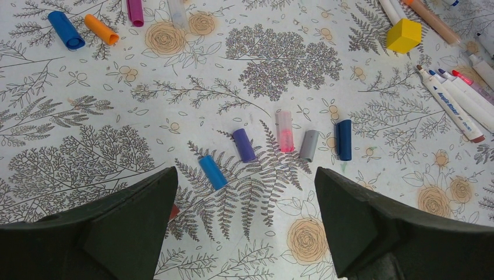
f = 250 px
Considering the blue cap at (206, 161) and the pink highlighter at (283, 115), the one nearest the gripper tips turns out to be the blue cap.
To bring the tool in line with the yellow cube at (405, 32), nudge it right.
